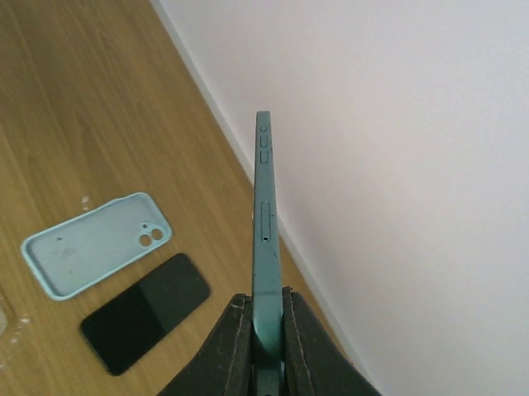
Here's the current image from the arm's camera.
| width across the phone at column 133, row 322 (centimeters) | 6.9 |
